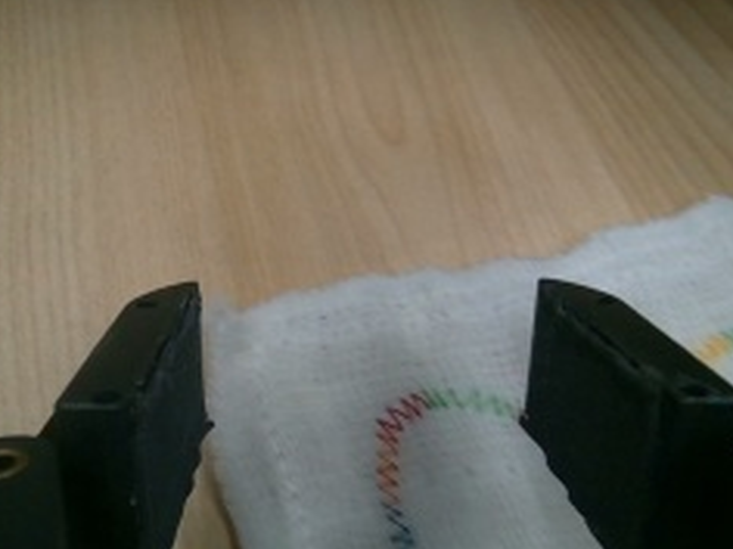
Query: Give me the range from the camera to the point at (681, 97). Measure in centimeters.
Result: Approximately 17.9 cm.
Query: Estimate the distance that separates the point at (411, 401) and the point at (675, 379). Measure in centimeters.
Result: That's roughly 6.2 cm.
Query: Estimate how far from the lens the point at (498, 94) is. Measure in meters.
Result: 0.171 m.
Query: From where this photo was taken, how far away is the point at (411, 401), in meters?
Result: 0.128 m from the camera.
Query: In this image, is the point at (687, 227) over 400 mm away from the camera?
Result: no
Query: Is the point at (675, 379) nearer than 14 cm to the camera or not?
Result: yes
